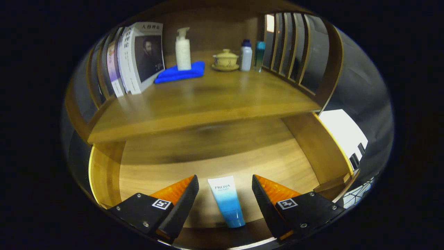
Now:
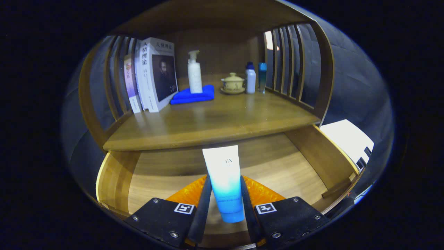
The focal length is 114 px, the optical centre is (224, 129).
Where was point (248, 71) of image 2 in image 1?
[244, 48]
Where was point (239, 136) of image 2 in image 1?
[231, 121]
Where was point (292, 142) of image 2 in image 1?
[287, 127]
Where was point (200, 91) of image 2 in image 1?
[189, 68]
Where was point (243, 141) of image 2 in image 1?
[234, 123]
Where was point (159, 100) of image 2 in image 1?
[142, 80]
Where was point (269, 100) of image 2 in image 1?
[265, 79]
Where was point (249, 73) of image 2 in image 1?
[245, 51]
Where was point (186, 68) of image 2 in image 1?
[173, 45]
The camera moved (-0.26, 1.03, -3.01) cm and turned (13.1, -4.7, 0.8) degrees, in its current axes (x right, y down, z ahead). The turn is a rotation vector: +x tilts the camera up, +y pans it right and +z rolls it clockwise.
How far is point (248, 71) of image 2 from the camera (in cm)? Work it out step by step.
Match in image 1: (244, 48)
Lens distortion: too large to triangulate
Depth ≈ 32.7 cm
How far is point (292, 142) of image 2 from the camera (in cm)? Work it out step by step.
Match in image 1: (287, 127)
Lens distortion: too large to triangulate
Depth ≈ 30.2 cm
